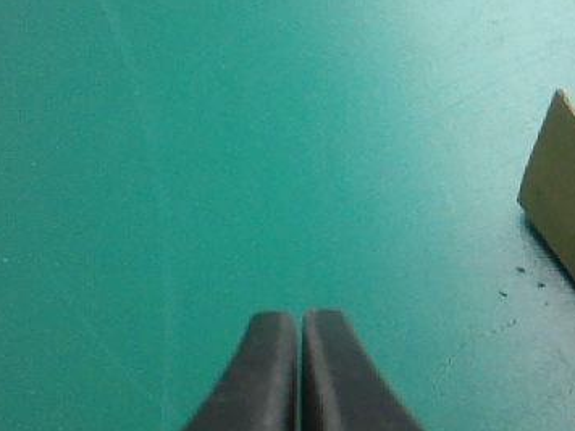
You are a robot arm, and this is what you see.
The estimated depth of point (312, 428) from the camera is 9.5 centimetres.
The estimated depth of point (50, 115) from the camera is 47.6 centimetres.
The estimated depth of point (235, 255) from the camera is 40.4 centimetres.
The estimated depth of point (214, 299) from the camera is 40.0 centimetres.
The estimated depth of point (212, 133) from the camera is 43.4 centimetres.
